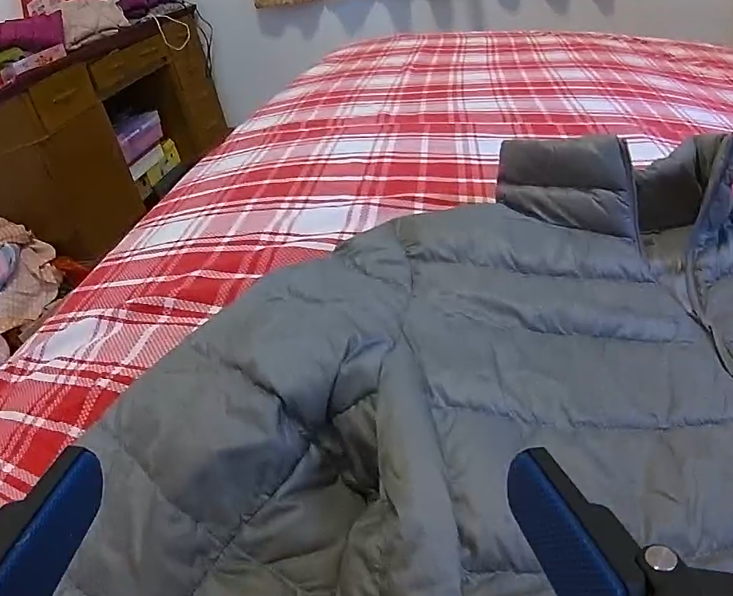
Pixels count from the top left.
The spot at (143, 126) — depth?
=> About 1.68m
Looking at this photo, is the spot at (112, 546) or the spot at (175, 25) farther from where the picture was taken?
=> The spot at (175, 25)
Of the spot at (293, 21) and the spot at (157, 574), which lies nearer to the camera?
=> The spot at (157, 574)
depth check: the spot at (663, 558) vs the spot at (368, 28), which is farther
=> The spot at (368, 28)
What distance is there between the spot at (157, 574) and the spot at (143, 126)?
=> About 1.88m
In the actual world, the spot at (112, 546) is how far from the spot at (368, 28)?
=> About 2.19m
